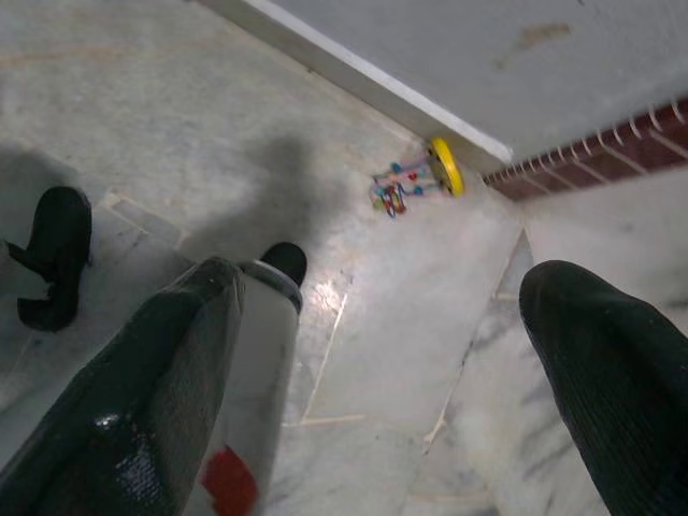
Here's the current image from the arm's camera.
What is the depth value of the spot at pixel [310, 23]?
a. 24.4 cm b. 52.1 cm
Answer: b
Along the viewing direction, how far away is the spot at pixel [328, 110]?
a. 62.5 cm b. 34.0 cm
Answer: a
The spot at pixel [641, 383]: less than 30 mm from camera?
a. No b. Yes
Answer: a
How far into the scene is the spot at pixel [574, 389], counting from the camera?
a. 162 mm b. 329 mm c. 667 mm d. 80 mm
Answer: d
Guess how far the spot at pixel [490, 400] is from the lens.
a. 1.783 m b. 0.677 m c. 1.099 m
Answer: b
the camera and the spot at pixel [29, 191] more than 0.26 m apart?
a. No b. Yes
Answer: b
